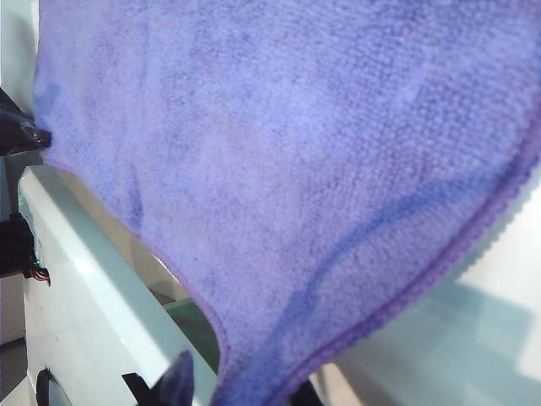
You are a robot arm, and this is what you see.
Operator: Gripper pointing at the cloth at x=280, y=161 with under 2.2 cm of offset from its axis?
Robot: No
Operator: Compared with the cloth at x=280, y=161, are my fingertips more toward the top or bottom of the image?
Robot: Bottom
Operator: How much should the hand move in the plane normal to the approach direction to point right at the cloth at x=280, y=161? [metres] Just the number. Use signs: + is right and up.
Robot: (0.009, 0.031)
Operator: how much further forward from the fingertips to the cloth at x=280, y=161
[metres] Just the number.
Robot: 0.045
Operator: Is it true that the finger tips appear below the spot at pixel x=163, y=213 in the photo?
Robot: Yes
